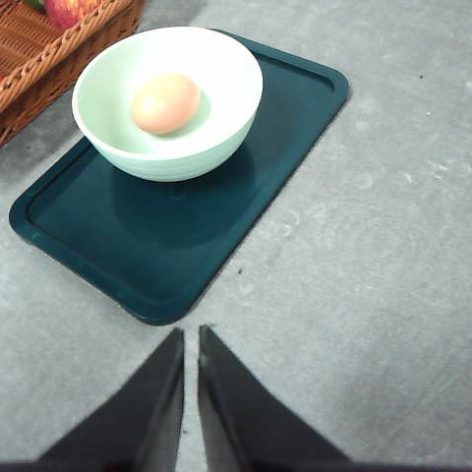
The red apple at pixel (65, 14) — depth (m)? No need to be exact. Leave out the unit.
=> 0.39
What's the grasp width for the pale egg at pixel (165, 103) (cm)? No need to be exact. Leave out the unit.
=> 5
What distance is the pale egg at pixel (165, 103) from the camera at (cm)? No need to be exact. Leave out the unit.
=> 33
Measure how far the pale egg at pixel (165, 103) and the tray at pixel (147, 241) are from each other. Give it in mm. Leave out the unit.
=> 104
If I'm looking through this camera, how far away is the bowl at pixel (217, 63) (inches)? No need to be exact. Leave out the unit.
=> 13
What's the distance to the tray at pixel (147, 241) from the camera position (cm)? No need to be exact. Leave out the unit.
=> 32
